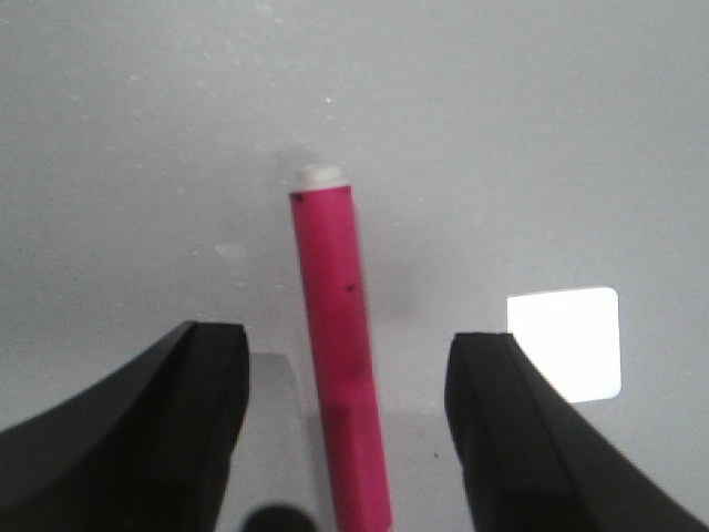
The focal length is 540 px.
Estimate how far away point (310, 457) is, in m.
0.151
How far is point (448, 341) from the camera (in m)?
0.149
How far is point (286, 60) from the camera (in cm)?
14.0
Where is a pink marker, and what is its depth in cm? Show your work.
Location: (321, 200)
Edges: (312, 353), (369, 345)
Span in pixels = sqrt((369 - 312)**2 + (353 - 345)**2) = 58 px
True span ~ 1.5 cm
Depth = focal length * true span / span in pixels = 540 * 1.5 / 58 = 14.0 cm
